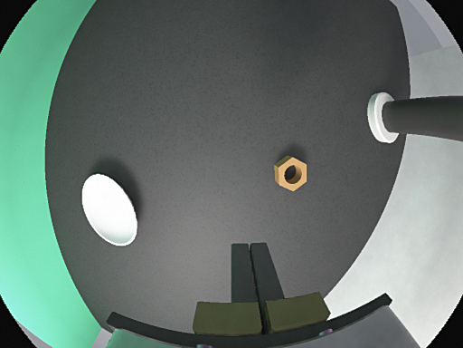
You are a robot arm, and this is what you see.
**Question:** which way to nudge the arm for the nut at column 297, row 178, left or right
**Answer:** Should be right.

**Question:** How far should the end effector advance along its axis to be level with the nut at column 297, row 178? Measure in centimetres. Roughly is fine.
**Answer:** Roughly 12 centimetres.

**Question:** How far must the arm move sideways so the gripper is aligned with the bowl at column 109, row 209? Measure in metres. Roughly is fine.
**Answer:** From here, 0.22 metres to the left.

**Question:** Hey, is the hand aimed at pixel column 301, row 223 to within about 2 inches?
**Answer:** No.

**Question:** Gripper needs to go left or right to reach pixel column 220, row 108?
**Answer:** Left, I think.

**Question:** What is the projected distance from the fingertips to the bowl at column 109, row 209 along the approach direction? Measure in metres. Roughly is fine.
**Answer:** Roughly 0.13 metres ahead of the tips.

